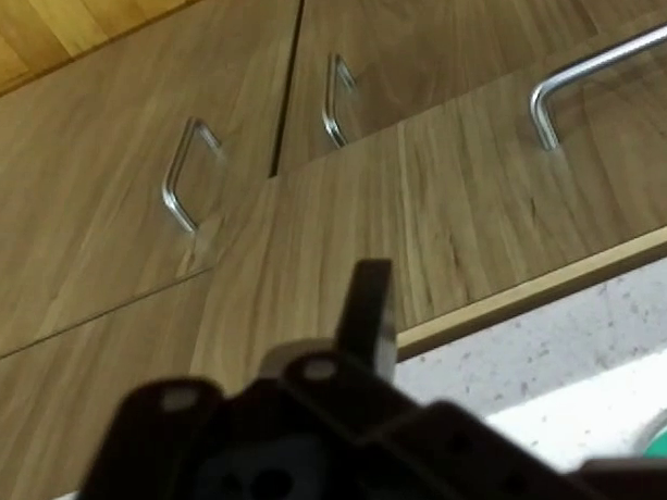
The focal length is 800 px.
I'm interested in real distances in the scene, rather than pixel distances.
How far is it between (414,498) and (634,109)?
274 millimetres

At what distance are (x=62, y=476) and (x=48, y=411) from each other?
56 mm

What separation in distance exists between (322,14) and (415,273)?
18.81 inches

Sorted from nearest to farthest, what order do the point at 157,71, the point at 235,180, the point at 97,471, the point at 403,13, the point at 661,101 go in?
the point at 97,471
the point at 661,101
the point at 235,180
the point at 403,13
the point at 157,71

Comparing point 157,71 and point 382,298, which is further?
point 157,71

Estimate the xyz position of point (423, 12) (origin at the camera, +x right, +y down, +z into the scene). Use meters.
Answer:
(0.072, -0.191, 0.626)

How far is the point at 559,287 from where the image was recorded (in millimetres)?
273

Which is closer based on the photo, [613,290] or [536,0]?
[613,290]

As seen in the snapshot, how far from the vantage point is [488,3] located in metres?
0.58

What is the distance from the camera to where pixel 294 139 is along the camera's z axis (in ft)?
1.82

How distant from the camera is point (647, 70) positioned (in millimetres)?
337

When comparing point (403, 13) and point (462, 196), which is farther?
point (403, 13)

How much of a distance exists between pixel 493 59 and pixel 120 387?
299mm

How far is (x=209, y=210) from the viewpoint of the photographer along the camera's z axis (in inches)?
20.64

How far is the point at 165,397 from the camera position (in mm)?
112

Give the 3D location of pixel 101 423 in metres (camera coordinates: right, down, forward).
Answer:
(-0.103, 0.078, 0.389)

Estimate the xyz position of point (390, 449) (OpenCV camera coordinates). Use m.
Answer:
(0.007, 0.023, 0.093)

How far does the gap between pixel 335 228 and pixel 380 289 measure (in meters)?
0.23

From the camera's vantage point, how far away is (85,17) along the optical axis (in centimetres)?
103.4

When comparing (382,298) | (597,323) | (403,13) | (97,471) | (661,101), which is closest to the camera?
(97,471)

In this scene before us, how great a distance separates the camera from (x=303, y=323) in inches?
13.02

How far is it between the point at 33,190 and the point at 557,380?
22.28 inches

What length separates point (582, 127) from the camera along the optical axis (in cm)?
33.1
